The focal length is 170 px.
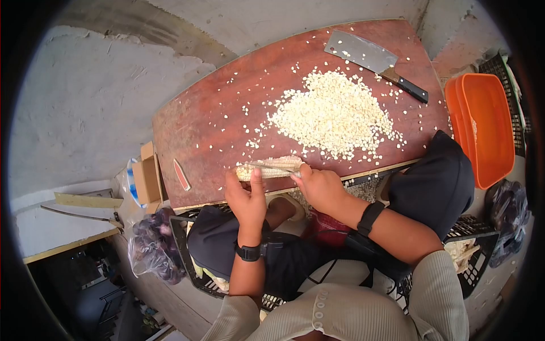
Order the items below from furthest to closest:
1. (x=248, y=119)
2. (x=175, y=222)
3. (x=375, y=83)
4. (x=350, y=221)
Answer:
(x=175, y=222), (x=248, y=119), (x=375, y=83), (x=350, y=221)

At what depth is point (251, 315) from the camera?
0.26 meters

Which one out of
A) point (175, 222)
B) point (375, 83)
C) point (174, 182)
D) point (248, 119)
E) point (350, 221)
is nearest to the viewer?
point (350, 221)

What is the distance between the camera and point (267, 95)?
0.41 metres

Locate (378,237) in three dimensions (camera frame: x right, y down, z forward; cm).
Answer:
(18.8, 11.6, 25.0)

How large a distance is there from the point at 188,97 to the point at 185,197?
0.35 m

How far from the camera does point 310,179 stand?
0.32 metres

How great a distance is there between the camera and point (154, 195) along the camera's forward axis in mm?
818

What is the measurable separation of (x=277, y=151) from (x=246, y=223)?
200 mm

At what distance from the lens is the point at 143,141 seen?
2.714 ft

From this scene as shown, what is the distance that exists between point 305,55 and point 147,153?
0.88m

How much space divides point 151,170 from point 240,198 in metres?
0.77

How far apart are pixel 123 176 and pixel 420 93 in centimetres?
212.1

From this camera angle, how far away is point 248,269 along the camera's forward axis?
0.32 meters

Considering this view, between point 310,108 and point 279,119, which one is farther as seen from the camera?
point 279,119

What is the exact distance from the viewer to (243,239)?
315 millimetres

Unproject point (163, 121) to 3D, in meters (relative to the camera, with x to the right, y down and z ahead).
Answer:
(-0.410, -0.191, 0.542)

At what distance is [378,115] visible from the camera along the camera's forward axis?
33.3 cm

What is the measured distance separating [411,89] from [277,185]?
1.406ft

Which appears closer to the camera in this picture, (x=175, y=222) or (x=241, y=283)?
(x=241, y=283)

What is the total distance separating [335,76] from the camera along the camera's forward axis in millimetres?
346

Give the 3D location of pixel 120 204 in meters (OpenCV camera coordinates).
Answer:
(-1.892, 0.404, 1.504)
